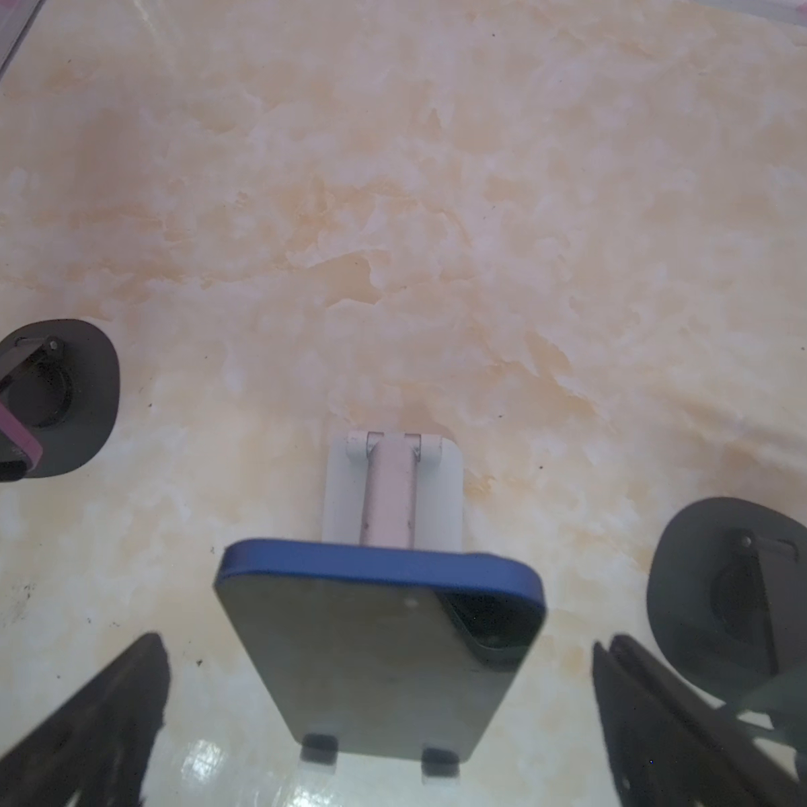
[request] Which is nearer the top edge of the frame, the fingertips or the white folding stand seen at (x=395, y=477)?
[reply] The white folding stand seen at (x=395, y=477)
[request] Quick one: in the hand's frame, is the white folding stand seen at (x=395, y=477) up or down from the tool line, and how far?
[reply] Down by 2.4 cm
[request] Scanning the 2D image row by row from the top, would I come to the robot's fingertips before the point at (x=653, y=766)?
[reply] Yes
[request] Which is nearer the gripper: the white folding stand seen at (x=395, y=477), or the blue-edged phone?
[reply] The blue-edged phone
